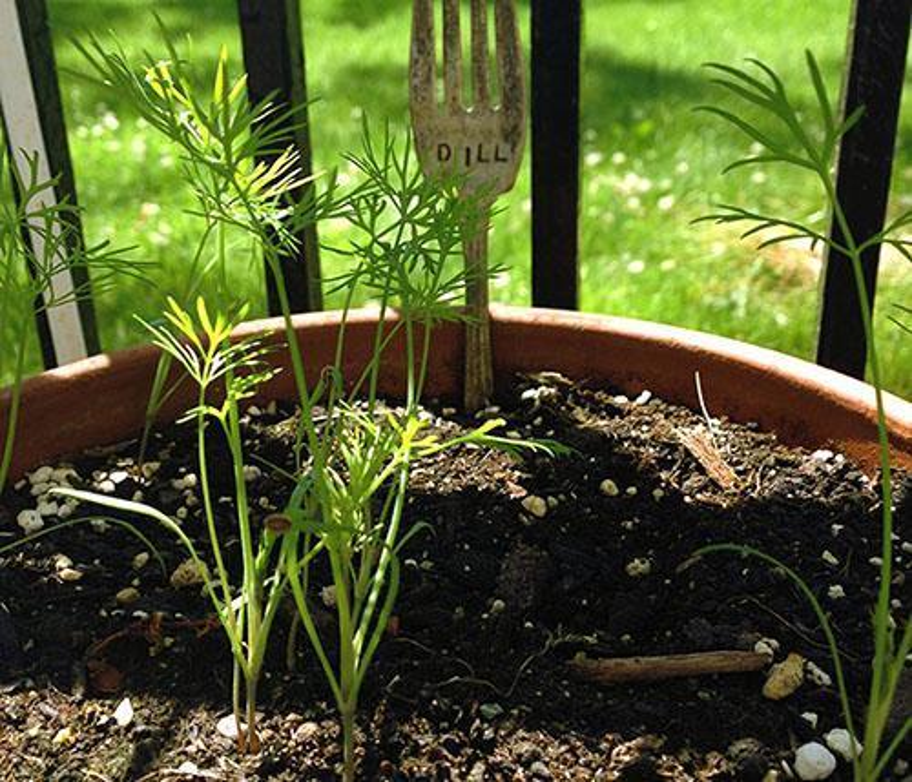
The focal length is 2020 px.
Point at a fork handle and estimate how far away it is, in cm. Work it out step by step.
Pixel: (478, 321)
Edges: (478, 409), (484, 212)
Size in the image = √((484 - 478)² + (409 - 212)²) = 197 px
True size ≈ 4.1 cm
Distance from the camera = focal length · true size / size in the image = 2020 · 4.1 / 197 = 42.0 cm
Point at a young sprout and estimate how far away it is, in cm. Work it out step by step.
Pixel: (365, 429)
Edges: (343, 779), (409, 150)
Size in the image = √((409 - 343)² + (779 - 150)²) = 632 px
True size ≈ 10.9 cm
Distance from the camera = focal length · true size / size in the image = 2020 · 10.9 / 632 = 34.8 cm
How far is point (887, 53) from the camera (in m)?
0.42
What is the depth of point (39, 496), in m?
0.40
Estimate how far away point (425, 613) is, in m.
0.37
